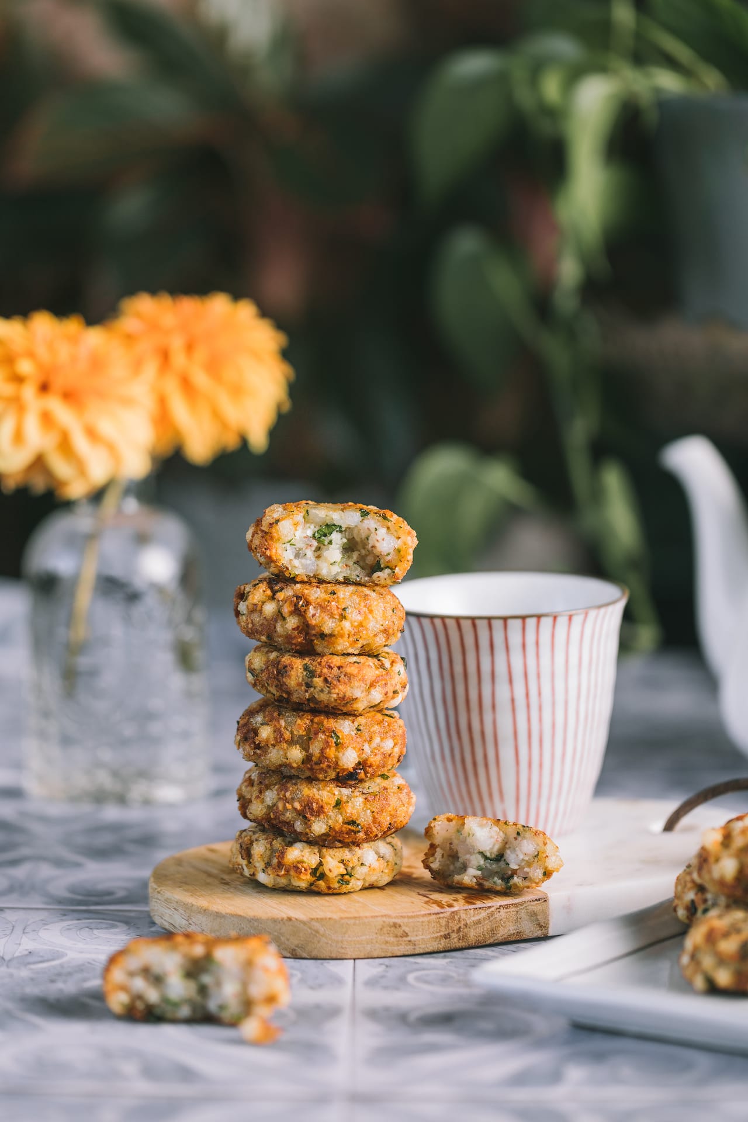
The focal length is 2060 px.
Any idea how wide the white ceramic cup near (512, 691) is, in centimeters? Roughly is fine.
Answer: I'd say 9 cm.
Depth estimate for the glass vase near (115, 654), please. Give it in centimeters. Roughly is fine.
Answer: 90 cm, roughly.
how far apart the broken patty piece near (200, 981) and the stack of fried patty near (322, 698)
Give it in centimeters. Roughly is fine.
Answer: Looks like 10 cm.
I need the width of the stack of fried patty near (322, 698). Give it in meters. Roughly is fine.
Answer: Something like 0.05 m.
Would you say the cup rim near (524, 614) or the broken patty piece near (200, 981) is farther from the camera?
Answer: Probably the cup rim.
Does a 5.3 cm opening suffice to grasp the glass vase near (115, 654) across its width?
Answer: Nope
